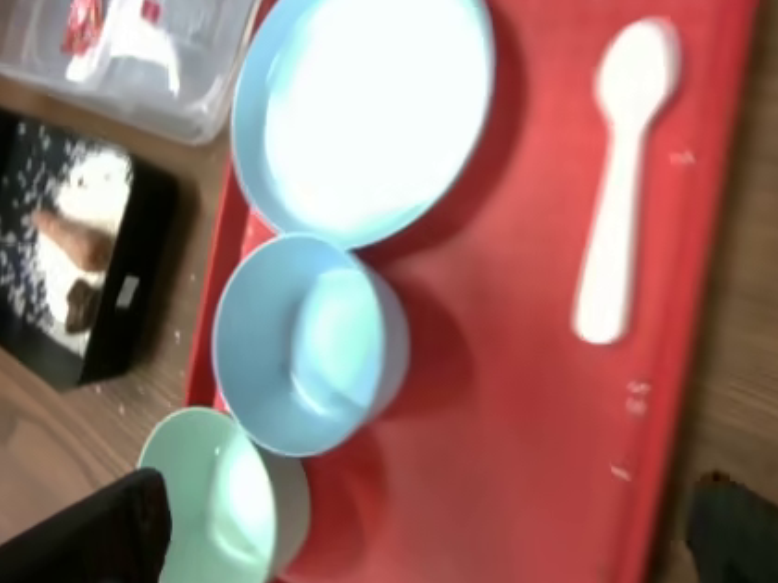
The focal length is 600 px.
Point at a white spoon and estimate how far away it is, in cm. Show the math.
Pixel: (641, 60)
Opposite edges: (584, 339), (648, 20)
Span in pixels = sqrt((648 - 584)^2 + (339 - 20)^2) = 325 px
True span: about 15.8 cm
Distance from the camera = focal length * true span / span in pixels = 600 * 15.8 / 325 = 29.2 cm
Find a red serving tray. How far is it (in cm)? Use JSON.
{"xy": [489, 493], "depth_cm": 30.9}
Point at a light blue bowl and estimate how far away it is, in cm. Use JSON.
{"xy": [312, 326], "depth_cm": 37.2}
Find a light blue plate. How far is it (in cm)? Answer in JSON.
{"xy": [365, 80], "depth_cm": 36.6}
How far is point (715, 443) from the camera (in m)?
0.27
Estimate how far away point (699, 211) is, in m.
0.27
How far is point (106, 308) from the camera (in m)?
0.42
